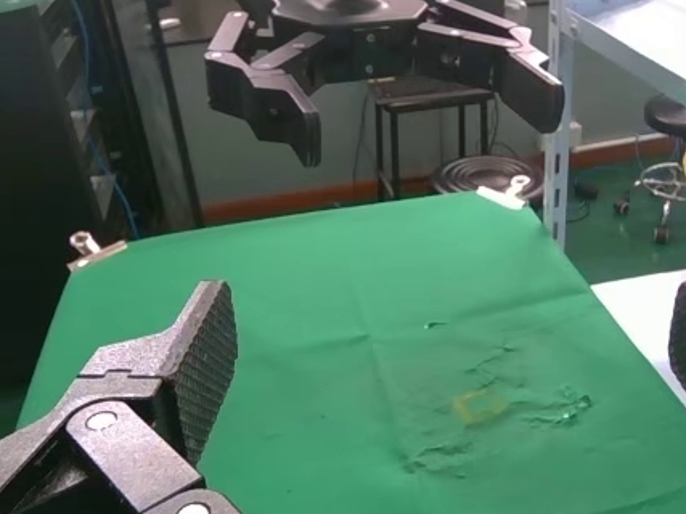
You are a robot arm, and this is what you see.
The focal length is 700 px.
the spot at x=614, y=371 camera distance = 638 millimeters.
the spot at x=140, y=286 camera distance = 857 millimeters.
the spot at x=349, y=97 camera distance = 2519 millimeters.
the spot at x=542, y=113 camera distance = 300 millimeters.
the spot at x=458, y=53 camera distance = 331 millimeters.
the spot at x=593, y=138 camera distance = 2704 millimeters.
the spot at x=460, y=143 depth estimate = 2584 millimeters.
